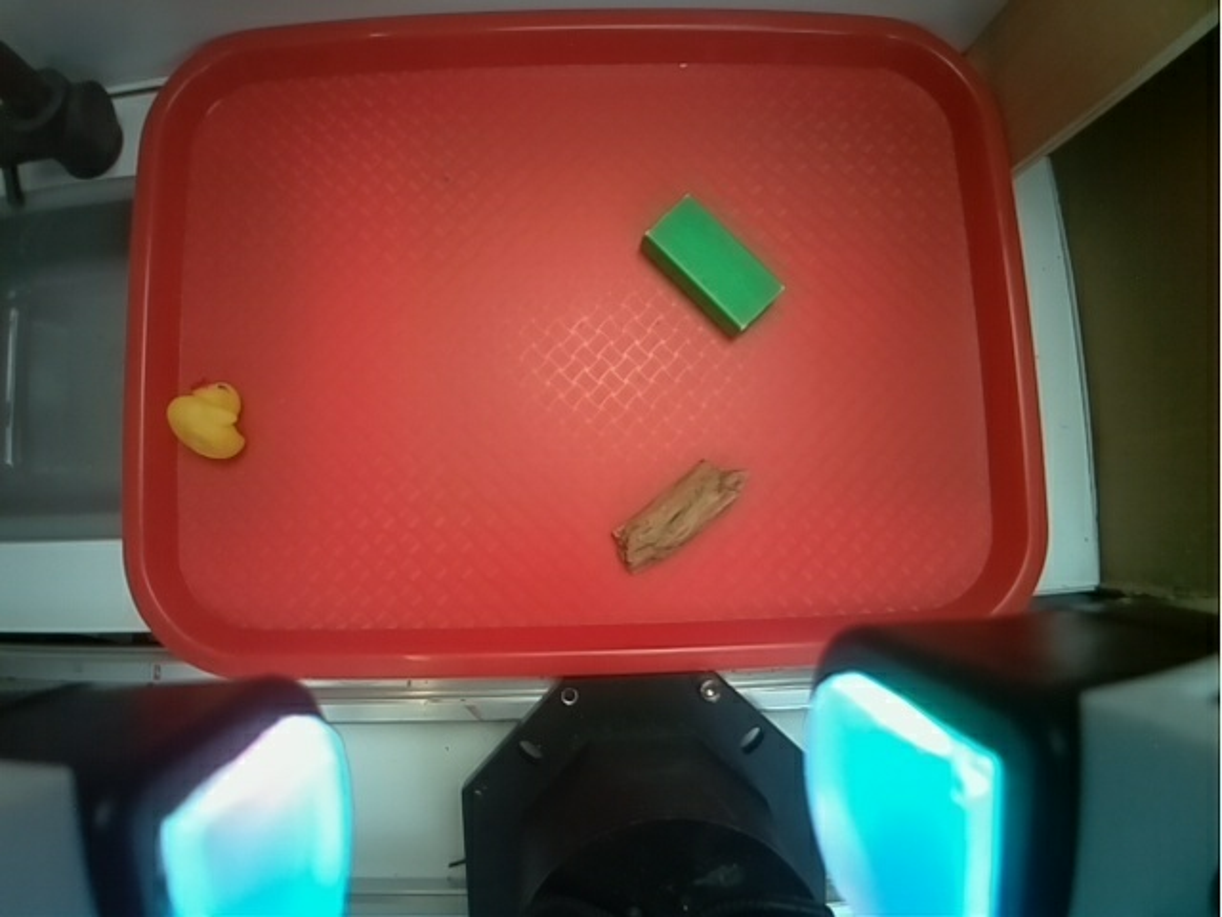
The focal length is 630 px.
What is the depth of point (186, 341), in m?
0.277
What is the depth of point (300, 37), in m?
0.268
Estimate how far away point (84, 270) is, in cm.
28.6
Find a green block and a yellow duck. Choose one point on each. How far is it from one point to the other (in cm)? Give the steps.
Green block: at (711, 264), depth ≈ 26.2 cm
Yellow duck: at (207, 421), depth ≈ 25.7 cm
Difference in the image plane ≈ 22.0 cm
Depth difference = 26.2 - 25.7 = 0.5 cm
Straight-line distance = √(difference in the image plane² + depth difference²) = √(22.0² + 0.5²) = 22.0 cm
